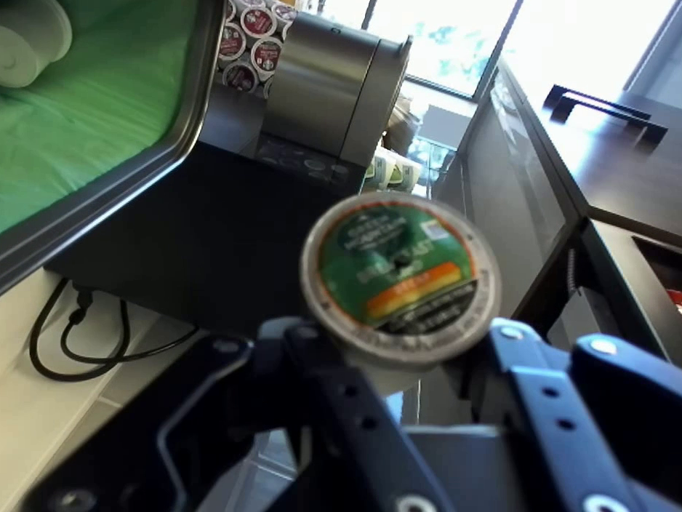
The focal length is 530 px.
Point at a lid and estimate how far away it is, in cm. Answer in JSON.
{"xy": [398, 267], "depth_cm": 13.1}
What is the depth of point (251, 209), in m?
0.525
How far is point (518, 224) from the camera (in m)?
0.908
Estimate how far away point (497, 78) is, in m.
1.475
